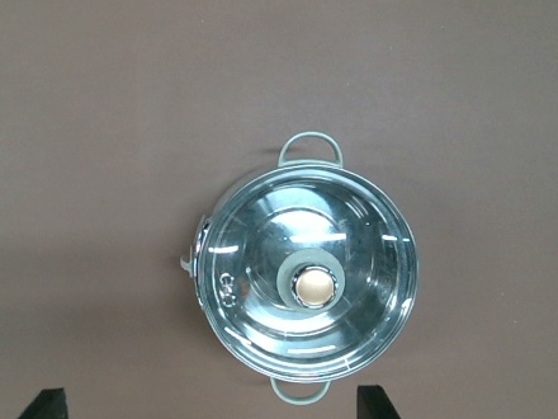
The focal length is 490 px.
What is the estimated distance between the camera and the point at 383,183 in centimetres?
67.3

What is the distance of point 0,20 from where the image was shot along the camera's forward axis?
2.027 ft

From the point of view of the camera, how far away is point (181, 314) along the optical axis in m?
0.66

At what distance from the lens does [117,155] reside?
0.64 m

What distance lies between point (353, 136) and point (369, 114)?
0.04m

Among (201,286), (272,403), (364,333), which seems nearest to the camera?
(201,286)

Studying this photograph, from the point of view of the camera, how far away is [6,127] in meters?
0.63

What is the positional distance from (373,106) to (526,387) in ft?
1.48

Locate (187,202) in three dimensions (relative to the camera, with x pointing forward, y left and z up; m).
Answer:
(0.653, 0.124, 0.009)

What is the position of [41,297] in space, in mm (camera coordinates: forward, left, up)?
(646, 325, -120)

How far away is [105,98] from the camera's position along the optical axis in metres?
0.64

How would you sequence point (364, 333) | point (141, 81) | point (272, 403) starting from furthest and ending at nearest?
point (272, 403)
point (141, 81)
point (364, 333)

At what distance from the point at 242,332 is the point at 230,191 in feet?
0.63

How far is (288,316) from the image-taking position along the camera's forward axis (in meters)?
0.61

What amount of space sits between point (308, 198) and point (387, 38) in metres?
0.24

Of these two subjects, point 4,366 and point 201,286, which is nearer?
point 201,286

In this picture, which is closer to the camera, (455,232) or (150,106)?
(150,106)

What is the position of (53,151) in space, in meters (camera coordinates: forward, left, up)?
(0.634, 0.300, 0.077)

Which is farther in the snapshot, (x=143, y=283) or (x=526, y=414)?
(x=526, y=414)

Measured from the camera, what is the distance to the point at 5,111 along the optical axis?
625 mm

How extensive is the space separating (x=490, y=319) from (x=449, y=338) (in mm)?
62

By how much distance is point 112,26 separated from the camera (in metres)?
0.63

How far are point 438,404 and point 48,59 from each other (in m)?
0.71
